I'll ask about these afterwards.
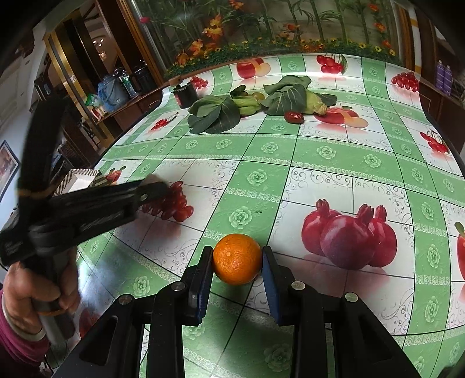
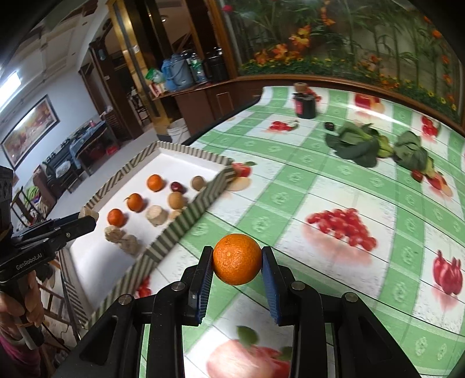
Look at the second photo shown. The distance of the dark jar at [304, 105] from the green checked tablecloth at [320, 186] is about 25.9 cm.
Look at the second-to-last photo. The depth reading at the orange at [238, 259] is 10.2 cm.
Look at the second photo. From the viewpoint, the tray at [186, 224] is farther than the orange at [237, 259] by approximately 13.4 cm.
